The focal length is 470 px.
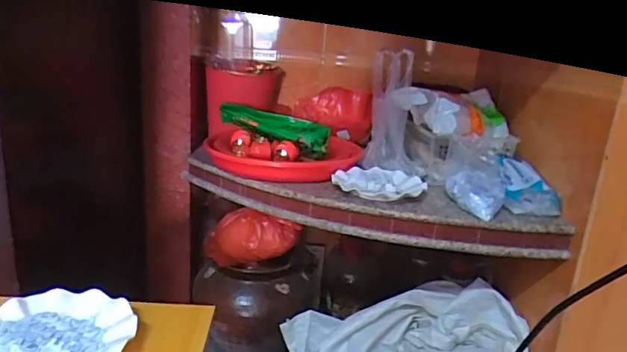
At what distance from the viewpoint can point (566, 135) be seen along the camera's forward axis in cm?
94.8

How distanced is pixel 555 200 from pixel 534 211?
1.76 inches

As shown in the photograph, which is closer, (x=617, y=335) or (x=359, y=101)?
(x=617, y=335)

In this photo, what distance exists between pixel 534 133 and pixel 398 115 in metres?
0.297

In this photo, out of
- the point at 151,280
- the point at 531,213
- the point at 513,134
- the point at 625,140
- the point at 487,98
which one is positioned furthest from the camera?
the point at 151,280

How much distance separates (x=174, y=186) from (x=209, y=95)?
12.12 inches

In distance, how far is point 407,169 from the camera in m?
1.032

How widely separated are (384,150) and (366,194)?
0.207 metres

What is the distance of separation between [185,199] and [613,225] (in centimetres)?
93.5

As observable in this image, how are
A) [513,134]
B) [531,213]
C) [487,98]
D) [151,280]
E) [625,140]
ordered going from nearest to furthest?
[625,140], [531,213], [513,134], [487,98], [151,280]

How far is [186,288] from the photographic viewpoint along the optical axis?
133.4 cm

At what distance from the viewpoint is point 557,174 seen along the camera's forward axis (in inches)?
35.88

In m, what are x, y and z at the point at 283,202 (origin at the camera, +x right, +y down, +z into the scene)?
(-0.060, 0.052, 0.931)

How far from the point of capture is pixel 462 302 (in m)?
1.015

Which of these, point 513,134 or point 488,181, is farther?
point 513,134

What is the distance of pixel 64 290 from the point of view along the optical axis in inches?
24.65

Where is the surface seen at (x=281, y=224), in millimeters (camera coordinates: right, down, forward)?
(-74, 112, 1096)

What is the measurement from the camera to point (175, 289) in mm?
1340

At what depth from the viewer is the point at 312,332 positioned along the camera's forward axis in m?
1.055

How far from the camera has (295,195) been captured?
35.98 inches

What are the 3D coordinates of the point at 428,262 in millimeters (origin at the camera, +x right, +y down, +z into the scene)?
(314, 237, 1284)

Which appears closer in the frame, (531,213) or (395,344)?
(531,213)

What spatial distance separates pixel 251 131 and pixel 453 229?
520 millimetres
